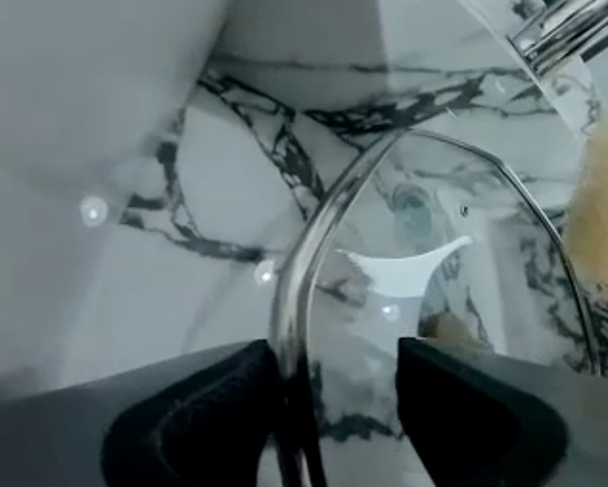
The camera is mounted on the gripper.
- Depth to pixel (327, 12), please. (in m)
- approx. 0.136m
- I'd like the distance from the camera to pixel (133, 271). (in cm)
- approx. 13.0cm
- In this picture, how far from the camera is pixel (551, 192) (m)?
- approx. 0.229m
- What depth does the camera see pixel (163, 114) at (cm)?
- approx. 14.1cm
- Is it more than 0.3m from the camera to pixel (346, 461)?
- no
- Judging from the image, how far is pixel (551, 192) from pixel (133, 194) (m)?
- approx. 0.349m
